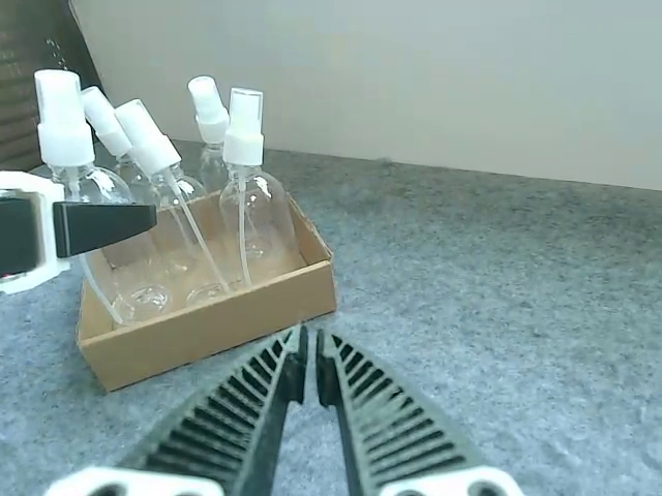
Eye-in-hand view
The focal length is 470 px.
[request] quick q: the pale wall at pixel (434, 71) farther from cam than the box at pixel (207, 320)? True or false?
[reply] True.
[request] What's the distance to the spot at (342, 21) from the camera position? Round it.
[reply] In camera coordinates, the spot at (342, 21) has a depth of 44 cm.
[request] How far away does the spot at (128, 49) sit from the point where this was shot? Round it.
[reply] Relative to the camera, the spot at (128, 49) sits at a depth of 60 cm.
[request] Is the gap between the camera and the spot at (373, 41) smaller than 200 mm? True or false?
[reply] False.
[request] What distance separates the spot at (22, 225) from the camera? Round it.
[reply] The distance from the camera to the spot at (22, 225) is 18 cm.
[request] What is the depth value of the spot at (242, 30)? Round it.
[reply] The depth of the spot at (242, 30) is 50 cm.
